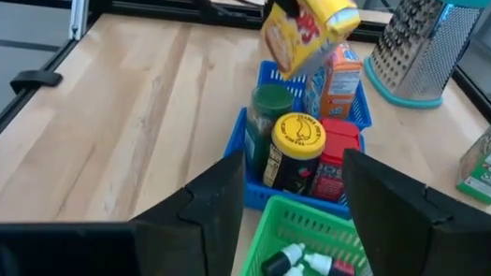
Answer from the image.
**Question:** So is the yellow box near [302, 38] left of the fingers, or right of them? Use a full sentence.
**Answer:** To reach the yellow box near [302, 38], the hand has to go right.

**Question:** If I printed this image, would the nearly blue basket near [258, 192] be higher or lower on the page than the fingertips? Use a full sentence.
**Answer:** The nearly blue basket near [258, 192] is lower in the image.

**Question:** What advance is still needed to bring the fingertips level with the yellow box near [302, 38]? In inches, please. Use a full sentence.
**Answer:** The forward distance from the fingertips along the gripper's axis to the yellow box near [302, 38] is 8.4in.

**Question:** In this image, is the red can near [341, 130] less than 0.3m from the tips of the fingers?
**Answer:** yes

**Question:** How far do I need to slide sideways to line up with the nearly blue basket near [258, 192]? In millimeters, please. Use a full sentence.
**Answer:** Laterally, the nearly blue basket near [258, 192] lies away from the gripper tips by 16mm to the left.

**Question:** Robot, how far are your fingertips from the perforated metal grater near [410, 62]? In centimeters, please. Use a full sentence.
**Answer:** The perforated metal grater near [410, 62] sits 44.5cm from the gripper's fingertips.

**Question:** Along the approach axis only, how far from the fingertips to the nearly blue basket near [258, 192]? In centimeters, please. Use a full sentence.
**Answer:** Counting only the direction the gripper points, the nearly blue basket near [258, 192] is ahead of the jaw tips by 16.1cm.

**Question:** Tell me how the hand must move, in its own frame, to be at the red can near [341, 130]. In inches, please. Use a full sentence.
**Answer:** Measured from the fingertips in gripper coordinates, the red can near [341, 130] lies 2.9in to the right, 3.1in down and 8.0in forward.

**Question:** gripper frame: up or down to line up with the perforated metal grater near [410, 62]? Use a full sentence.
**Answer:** In the gripper frame, the vertical direction toward the perforated metal grater near [410, 62] is down.

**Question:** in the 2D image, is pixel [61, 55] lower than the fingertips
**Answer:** No.

